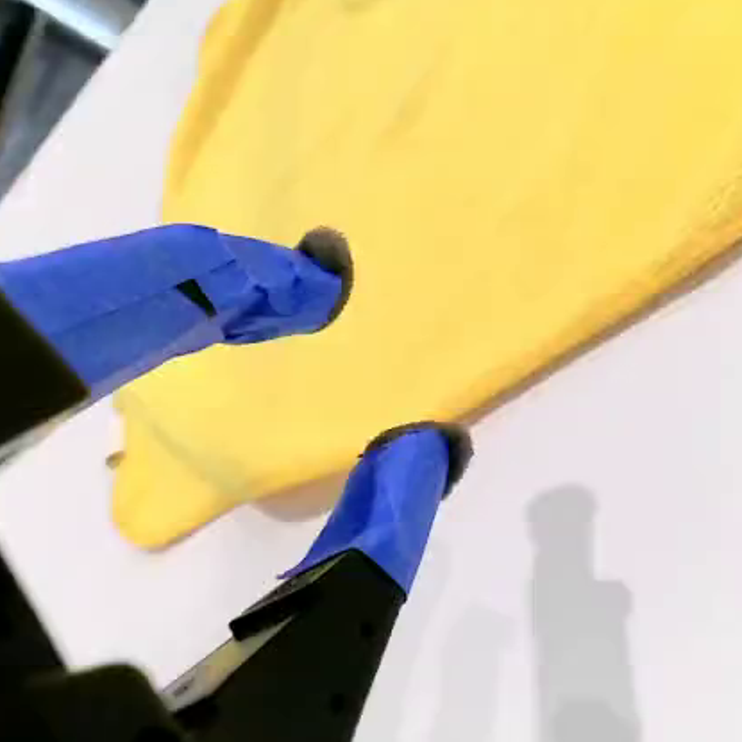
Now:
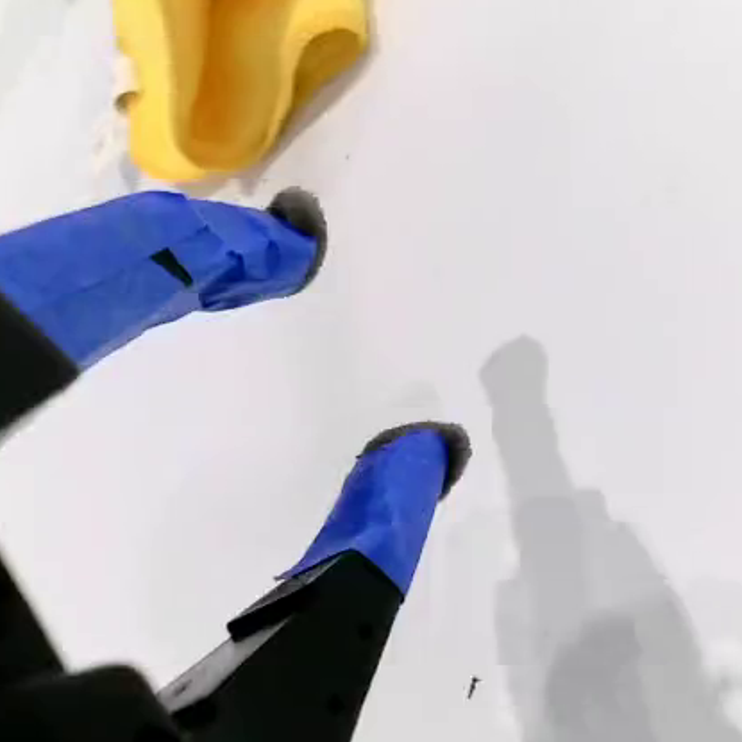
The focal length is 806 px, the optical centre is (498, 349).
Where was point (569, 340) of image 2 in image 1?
hidden
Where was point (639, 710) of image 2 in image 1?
out of view
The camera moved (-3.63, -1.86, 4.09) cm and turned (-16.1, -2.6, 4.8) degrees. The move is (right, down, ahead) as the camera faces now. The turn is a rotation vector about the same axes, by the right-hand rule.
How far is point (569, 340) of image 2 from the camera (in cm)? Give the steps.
In image 1: hidden, so can't triangulate
Depth ≈ 18.4 cm
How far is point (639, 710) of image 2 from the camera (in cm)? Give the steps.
In image 1: out of view, so can't triangulate
Depth ≈ 17.1 cm
